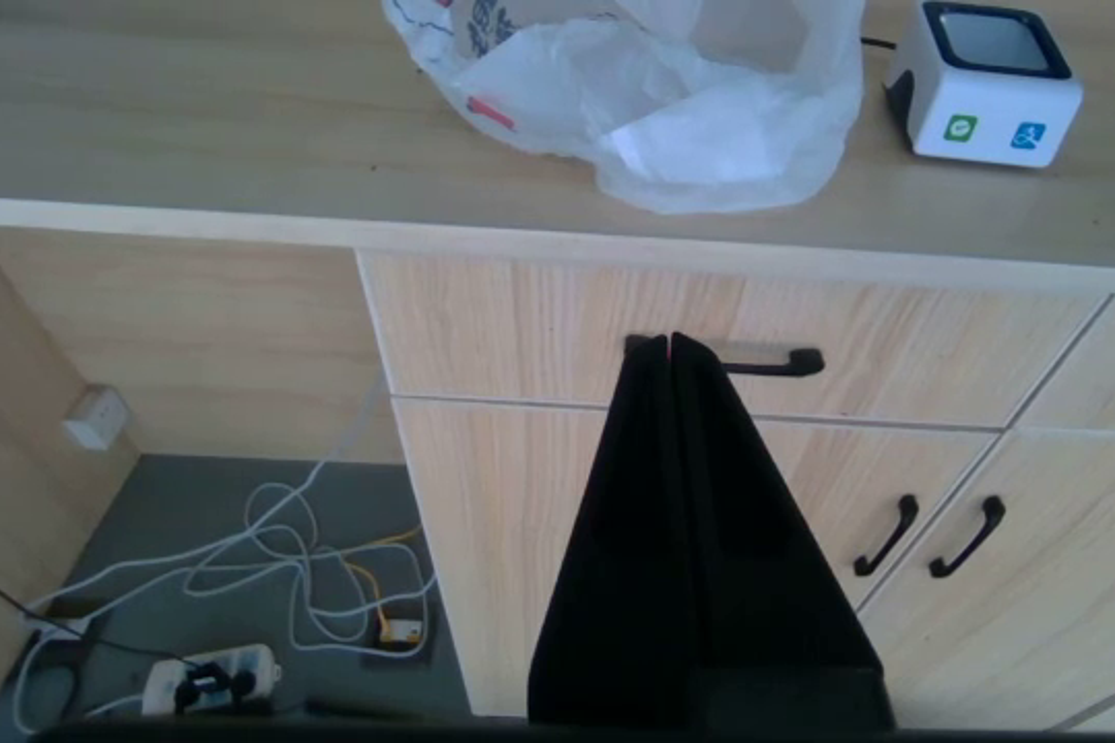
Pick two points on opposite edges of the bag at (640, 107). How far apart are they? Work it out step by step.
Actual size ≈ 22.1 cm
Endpoints: (457, 107), (857, 107)
Size in the image = 857 - 457 = 400 px
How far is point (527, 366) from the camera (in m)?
0.45
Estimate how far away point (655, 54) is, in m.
0.30
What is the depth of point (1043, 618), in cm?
73.5
